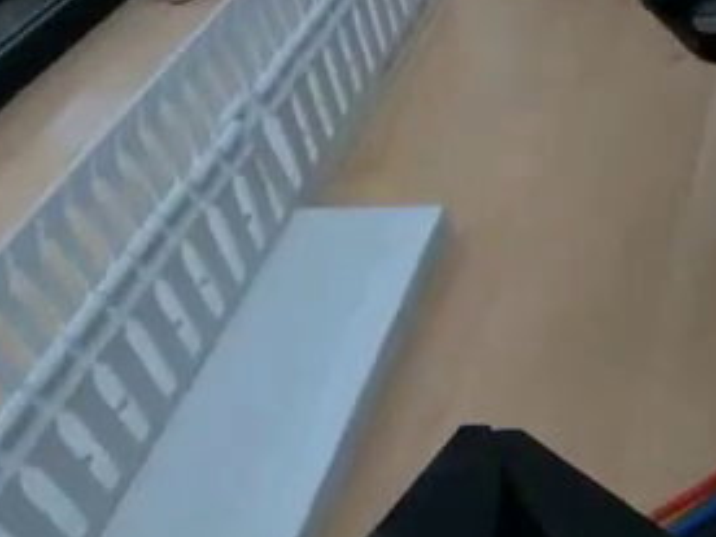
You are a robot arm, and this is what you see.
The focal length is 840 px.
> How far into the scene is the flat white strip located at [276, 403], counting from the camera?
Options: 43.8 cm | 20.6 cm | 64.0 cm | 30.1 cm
20.6 cm
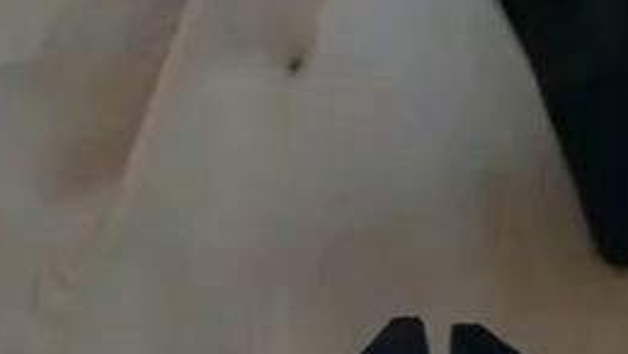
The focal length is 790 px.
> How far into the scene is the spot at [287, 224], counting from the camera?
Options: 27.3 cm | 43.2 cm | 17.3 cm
17.3 cm
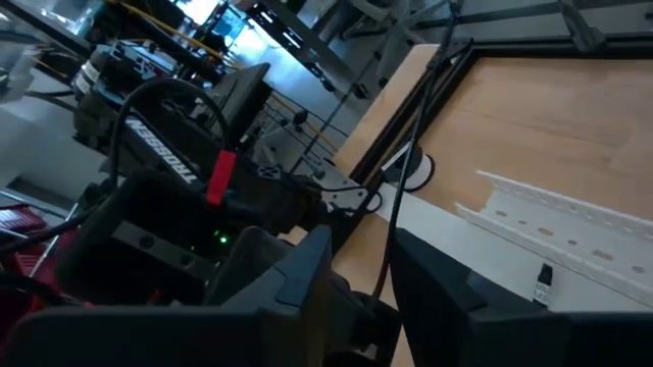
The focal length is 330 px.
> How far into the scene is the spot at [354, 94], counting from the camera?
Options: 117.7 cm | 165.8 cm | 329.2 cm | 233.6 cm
233.6 cm
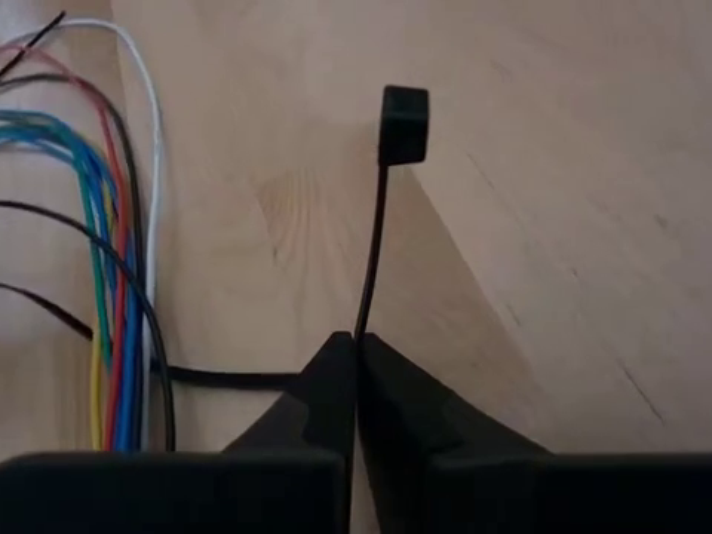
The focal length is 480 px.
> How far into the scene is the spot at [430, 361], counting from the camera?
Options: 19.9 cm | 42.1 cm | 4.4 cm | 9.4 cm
9.4 cm
